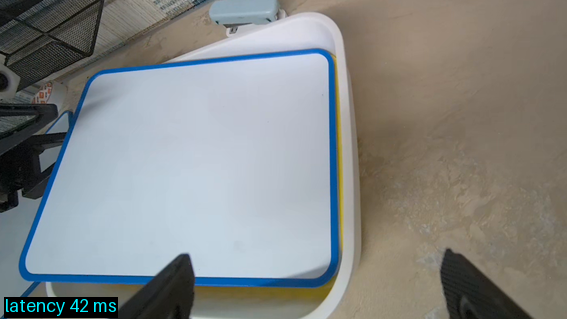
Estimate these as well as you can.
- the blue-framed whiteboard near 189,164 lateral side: left
